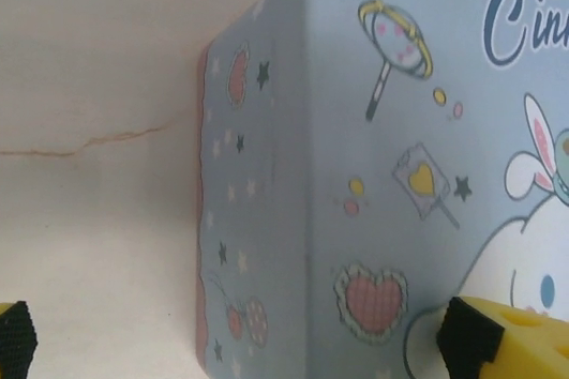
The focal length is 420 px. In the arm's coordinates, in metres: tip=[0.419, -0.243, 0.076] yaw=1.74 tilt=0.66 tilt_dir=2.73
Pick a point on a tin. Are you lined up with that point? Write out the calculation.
Tin: pixel (365, 180)
Going straight down, the gripper lands at: (172, 279)
Offset right in the picture ≈ 0.021 m
Offset up in the picture ≈ 0.031 m
Picture right, in the arm's axes = (cos(yaw), sin(yaw)) = (cos(1.74), sin(1.74)) = (-0.168, 0.986)
Picture up, in the arm's axes = (-sin(yaw), cos(yaw)) = (-0.986, -0.168)
Move = offset right × picture right + offset up × picture up = 0.021 × (-0.168, 0.986) + 0.031 × (-0.986, -0.168) = (-0.034, 0.015) m
New position = tip + move = (0.419, -0.243) + (-0.034, 0.015) = (0.385, -0.228) m
Length of the move = √((-0.034)² + 0.015²) = 0.037 m
Lined up (within 0.02 m)? 0.037 ≥ 0.02, so no
